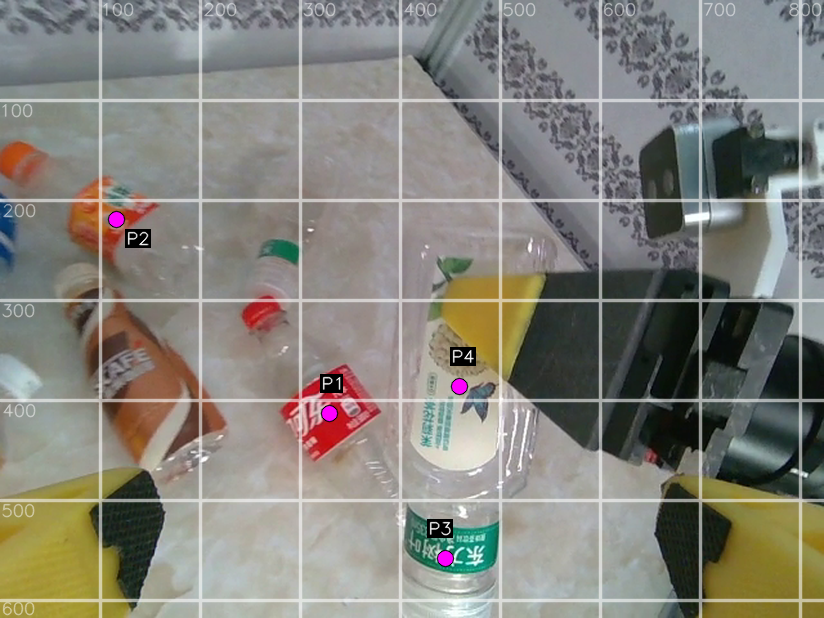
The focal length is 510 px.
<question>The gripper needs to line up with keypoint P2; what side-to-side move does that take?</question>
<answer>Left: 8.1 inches.</answer>
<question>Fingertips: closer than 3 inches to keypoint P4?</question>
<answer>No.</answer>
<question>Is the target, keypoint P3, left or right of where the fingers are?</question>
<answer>Right.</answer>
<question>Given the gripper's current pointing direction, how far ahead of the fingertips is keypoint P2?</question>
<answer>Roughly 10.9 inches.</answer>
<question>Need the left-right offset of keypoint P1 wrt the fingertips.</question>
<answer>Left: 2.1 inches.</answer>
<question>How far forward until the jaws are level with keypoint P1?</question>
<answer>Roughly 8.5 inches.</answer>
